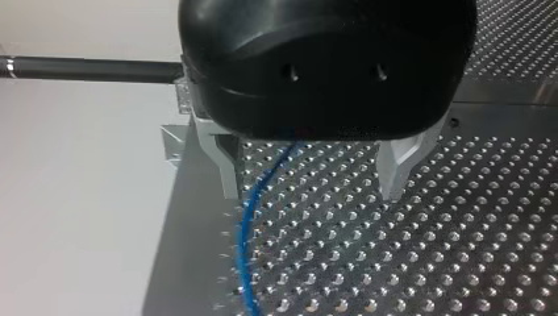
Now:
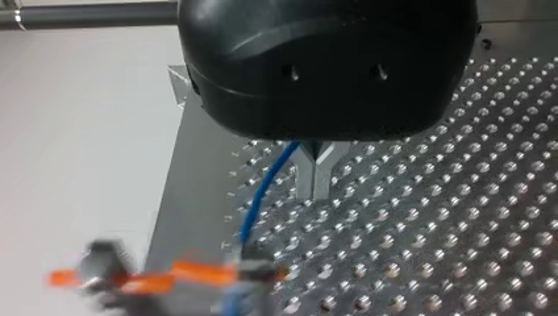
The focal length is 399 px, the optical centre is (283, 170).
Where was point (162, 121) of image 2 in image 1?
[156, 178]
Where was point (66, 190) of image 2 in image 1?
[60, 244]
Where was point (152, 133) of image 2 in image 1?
[146, 190]
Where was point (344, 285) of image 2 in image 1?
out of view
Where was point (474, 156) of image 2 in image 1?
[445, 225]
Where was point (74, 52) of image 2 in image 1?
[70, 104]
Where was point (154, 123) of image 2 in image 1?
[149, 179]
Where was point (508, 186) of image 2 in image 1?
[476, 255]
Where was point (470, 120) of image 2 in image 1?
[441, 192]
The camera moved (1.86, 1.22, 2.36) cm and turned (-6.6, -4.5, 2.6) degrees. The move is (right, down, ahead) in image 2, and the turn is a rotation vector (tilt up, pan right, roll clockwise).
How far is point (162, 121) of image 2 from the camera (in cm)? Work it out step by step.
Match in image 1: (156, 178)
Lens distortion: small
Corrected for the turn = (156, 178) rotated by (6.6, 4.5, -2.6) degrees = (189, 137)
Disparity in x = 189 − 162 = 27 px
Pixels from centre = 189 − 283 = -94 px
Depth = (focal length × move right − pixels from centre × move ahead) / disparity = (399 × 1.86 − (-94) × 2.36) / 27 = (742.14 − (-221.84)) / 27 = 963.98 / 27 = 35.7 cm
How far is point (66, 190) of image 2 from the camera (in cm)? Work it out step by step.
Match in image 1: (60, 244)
Lens distortion: small
Corrected for the turn = (60, 244) rotated by (6.6, 4.5, -2.6) degrees = (105, 204)
Disparity in x = 105 − 66 = 39 px
Pixels from centre = 105 − 283 = -178 px
Depth = (focal length × move right − pixels from centre × move ahead) / disparity = (399 × 1.86 − (-178) × 2.36) / 39 = (742.14 − (-420.08)) / 39 = 1162.22 / 39 = 29.8 cm
